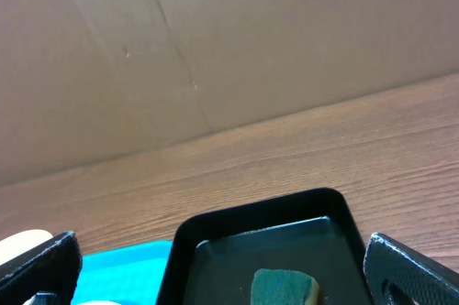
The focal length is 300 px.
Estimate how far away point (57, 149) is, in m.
0.742
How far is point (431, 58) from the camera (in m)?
0.523
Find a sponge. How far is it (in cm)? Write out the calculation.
Position in the image: (282, 287)
Endpoints: (251, 287), (319, 287)
Size in pixels = 319 - 251 = 68 px
True size ≈ 5.6 cm
Distance from the camera = focal length * true size / size in pixels = 300 * 5.6 / 68 = 24.7 cm
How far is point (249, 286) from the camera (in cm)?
29.4
